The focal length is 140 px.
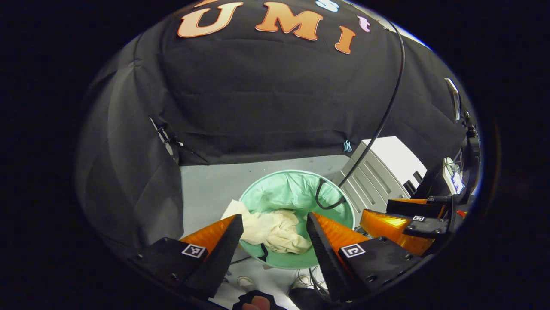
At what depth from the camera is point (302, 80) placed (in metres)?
0.60

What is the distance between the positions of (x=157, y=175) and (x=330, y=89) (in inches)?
42.40

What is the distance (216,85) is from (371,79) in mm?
900

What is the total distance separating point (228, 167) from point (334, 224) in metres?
0.93

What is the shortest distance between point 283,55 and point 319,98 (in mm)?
342

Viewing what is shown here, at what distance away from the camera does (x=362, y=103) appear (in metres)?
0.72

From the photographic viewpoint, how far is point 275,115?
74.9 cm

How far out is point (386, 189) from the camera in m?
0.46

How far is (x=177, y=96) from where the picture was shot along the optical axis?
0.52 metres

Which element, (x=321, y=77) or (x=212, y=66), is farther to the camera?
(x=321, y=77)

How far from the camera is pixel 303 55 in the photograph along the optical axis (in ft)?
1.60

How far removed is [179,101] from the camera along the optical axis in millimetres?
552

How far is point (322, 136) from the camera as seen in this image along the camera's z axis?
937 millimetres

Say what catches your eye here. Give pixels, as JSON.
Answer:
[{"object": "green hamper", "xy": [339, 200]}]

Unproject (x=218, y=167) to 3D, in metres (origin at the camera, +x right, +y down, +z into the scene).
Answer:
(-0.409, 0.088, 0.951)

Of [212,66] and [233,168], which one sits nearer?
[212,66]

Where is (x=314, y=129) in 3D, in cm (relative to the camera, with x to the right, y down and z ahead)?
(26.9, -20.3, 87.5)

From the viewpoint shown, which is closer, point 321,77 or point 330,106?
point 321,77
